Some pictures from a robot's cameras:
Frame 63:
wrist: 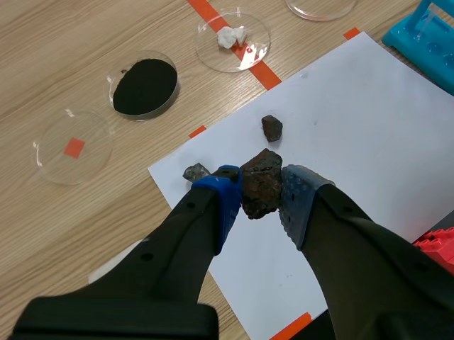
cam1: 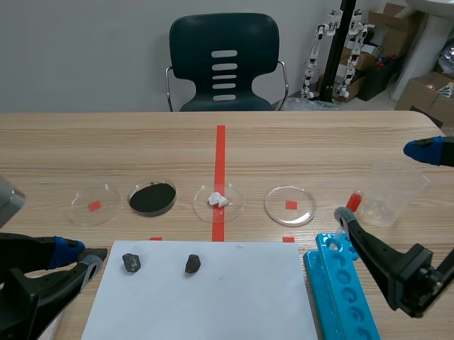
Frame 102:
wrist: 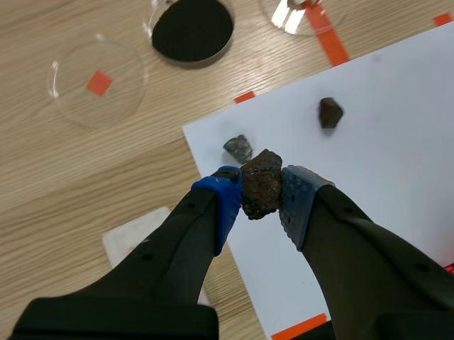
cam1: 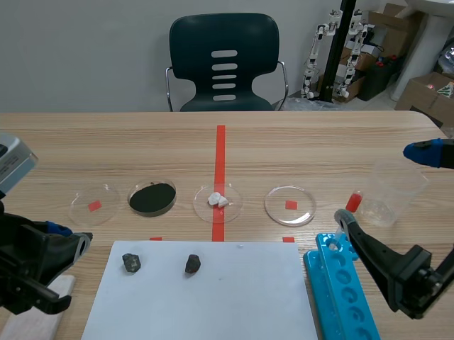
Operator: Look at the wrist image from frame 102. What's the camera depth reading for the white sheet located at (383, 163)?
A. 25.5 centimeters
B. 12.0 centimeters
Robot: A
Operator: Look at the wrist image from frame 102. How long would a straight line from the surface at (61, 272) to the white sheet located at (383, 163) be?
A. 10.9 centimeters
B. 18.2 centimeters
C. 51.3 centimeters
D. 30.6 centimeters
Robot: D
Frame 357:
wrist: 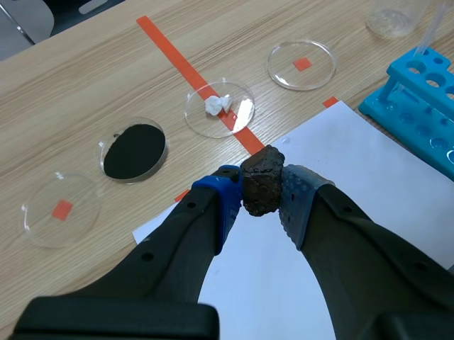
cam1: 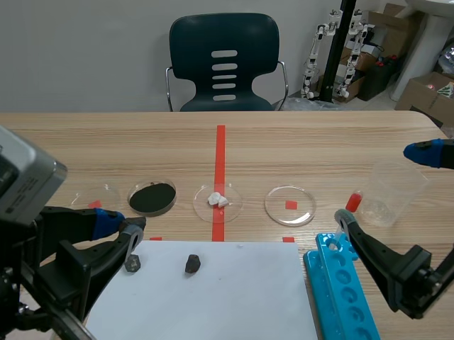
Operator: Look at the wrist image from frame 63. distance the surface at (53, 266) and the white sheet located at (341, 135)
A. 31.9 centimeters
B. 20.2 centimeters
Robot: A
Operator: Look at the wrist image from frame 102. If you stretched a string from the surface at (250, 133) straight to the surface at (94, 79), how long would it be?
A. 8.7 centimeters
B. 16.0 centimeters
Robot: B
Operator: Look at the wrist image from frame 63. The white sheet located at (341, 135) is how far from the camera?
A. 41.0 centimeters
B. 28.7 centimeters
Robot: B
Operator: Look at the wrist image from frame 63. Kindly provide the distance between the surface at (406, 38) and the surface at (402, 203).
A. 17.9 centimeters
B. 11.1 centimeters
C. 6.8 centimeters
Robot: A
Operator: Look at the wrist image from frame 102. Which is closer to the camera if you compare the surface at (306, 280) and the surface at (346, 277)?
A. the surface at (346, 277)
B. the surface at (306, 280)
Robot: A
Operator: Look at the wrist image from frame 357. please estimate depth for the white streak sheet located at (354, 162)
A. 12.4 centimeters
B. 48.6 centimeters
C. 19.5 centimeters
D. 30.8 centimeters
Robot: D
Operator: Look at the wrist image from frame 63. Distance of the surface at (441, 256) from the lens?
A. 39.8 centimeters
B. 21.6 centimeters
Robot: B
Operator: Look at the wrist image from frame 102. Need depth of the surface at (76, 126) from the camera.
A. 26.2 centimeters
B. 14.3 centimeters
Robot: A
